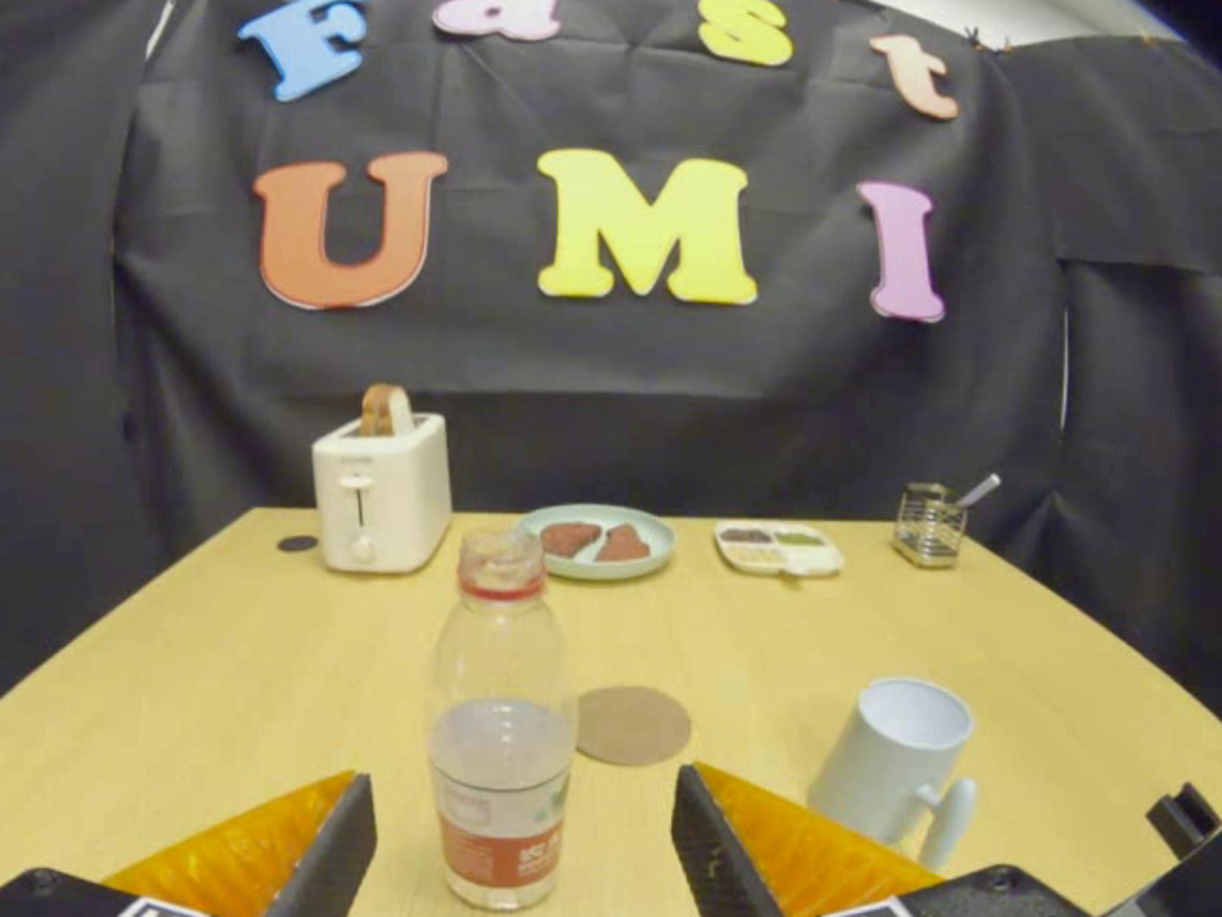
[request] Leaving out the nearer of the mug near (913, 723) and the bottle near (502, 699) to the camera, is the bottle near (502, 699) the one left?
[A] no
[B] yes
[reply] A
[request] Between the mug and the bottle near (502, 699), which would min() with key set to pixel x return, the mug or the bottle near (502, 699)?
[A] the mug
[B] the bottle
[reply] B
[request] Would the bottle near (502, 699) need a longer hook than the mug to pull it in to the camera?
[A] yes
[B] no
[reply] B
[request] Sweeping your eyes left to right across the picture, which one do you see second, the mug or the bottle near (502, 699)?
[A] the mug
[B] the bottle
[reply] A
